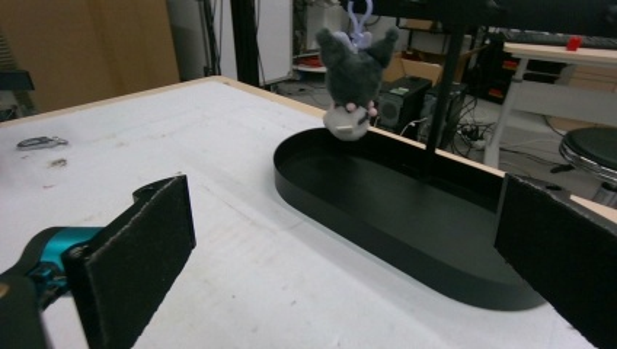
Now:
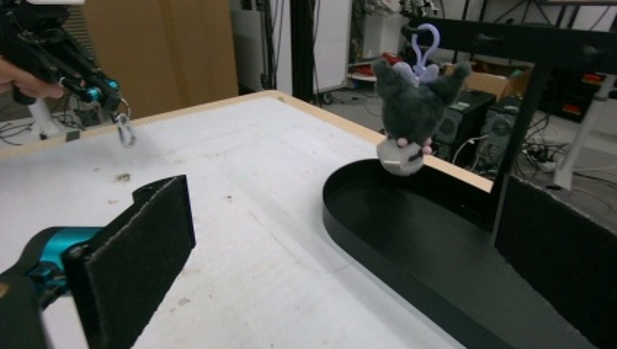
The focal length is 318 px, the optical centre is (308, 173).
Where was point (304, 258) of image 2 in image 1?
[260, 219]
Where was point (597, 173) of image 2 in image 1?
[518, 148]
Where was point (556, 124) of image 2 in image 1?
[483, 106]
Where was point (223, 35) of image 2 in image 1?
[160, 26]
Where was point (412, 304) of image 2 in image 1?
[363, 247]
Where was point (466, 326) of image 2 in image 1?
[409, 256]
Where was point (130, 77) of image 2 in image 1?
[55, 72]
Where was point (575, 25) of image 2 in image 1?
hidden
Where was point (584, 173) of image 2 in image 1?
[508, 148]
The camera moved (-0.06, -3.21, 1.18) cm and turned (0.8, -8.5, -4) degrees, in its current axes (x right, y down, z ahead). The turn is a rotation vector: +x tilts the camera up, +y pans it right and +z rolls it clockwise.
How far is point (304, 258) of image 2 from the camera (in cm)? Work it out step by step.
Same point in image 1: (260, 219)
Lens distortion: small
Without the rotation = (260, 219) rotated by (-0.8, 8.5, 4) degrees = (304, 221)
Disparity in y = 221 - 258 = -37 px
Pixels from centre = 221 - 173 = 48 px
Depth = (focal length * move down - pixels from centre * move ahead) / disparity = (318 * (-3.21) - 48 * 1.18) / (-37) = (-1020.78 - 56.64) / (-37) = -1077.42 / (-37) = 29.1 cm
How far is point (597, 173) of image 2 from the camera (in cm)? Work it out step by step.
Same point in image 1: (518, 148)
Lens distortion: small
Without the rotation = (518, 148) rotated by (-0.8, 8.5, 4) degrees = (595, 168)
Disparity in y = 168 - 173 = -5 px, too small to triangulate
Estimated depth ~ 165.4 cm
